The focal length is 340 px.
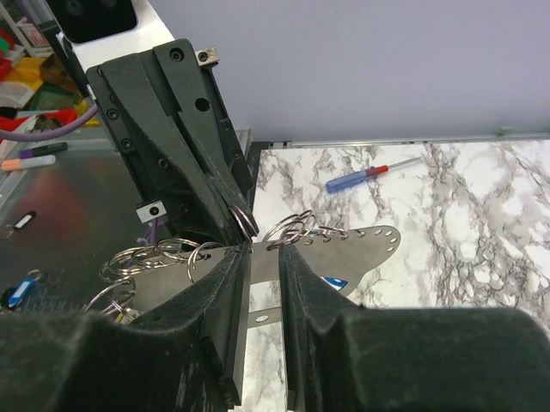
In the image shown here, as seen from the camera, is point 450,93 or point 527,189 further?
point 450,93

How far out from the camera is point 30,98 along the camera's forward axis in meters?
1.91

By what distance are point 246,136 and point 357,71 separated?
0.27 m

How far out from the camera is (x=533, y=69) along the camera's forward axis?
606 millimetres

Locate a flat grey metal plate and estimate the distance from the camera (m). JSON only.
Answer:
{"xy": [365, 245], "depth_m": 0.173}

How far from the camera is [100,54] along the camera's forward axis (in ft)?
0.64

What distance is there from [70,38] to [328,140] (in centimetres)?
62.1

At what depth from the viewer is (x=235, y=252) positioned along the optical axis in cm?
13.2

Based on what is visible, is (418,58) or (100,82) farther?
(418,58)

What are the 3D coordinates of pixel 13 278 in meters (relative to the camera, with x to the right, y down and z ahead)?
(-0.465, 0.123, 0.585)

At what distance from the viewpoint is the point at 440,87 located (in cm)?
64.4

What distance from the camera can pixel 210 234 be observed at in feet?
0.59

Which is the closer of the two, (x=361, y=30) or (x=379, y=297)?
(x=379, y=297)

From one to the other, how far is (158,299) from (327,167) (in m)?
0.55

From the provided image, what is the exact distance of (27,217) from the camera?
66.8 centimetres

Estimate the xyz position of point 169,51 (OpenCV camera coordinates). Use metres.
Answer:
(-0.061, -0.089, 0.188)

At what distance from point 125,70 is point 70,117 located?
1.26 m

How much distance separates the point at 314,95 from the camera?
0.68m
